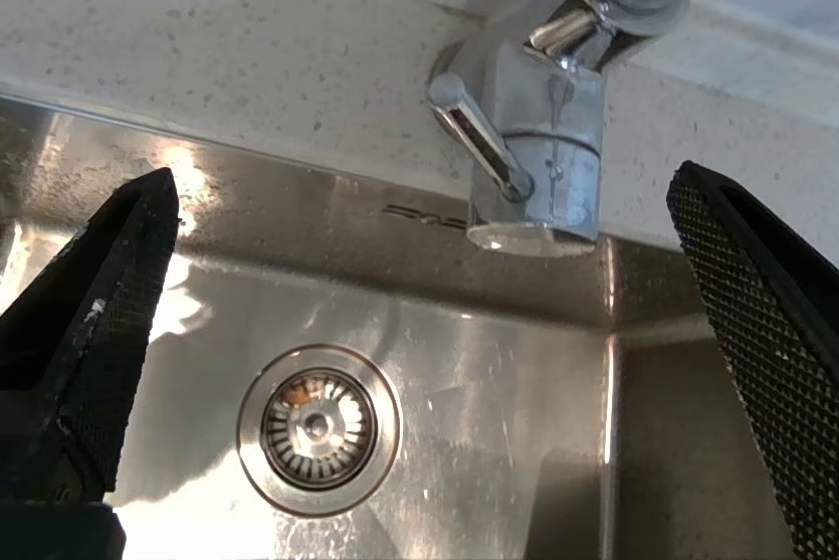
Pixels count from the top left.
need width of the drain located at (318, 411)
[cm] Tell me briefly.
The width across the drain located at (318, 411) works out to 11.6 cm.

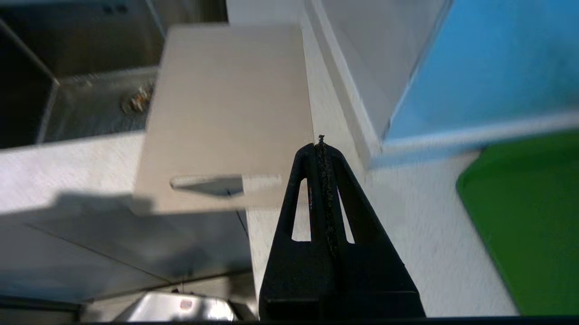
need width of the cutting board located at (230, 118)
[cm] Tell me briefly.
The width across the cutting board located at (230, 118) works out to 25.7 cm.

